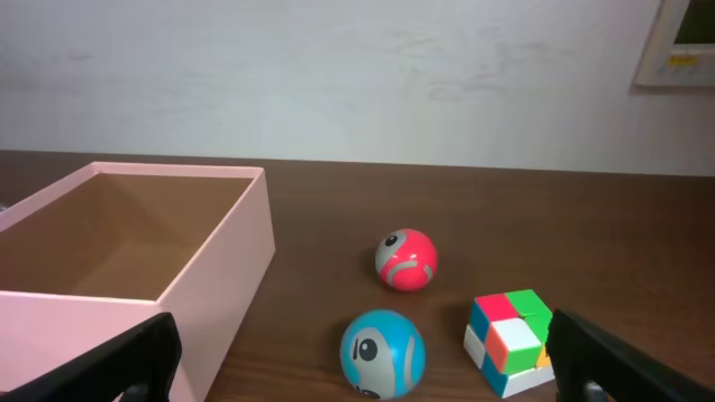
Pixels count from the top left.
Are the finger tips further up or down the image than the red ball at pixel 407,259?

In the image, the finger tips appear further down.

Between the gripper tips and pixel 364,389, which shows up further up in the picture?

The gripper tips are further up in the picture.

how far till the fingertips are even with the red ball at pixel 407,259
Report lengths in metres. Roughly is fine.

0.20 m forward.

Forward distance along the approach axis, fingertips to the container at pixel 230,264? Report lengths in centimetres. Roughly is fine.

17 cm more.

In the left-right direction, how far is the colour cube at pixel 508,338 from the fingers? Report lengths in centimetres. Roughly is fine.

About 10 cm right.

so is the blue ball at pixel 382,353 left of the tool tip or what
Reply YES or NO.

NO

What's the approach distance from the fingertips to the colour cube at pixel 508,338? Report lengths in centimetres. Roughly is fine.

11 cm forward.

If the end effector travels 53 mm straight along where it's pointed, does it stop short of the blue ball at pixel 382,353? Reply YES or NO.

YES

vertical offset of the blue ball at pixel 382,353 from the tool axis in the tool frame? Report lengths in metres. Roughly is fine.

Move 0.12 m down.

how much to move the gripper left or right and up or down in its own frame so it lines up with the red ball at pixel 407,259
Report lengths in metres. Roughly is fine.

It's 0.05 m right and 0.11 m down.

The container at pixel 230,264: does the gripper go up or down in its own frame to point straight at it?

Go down.

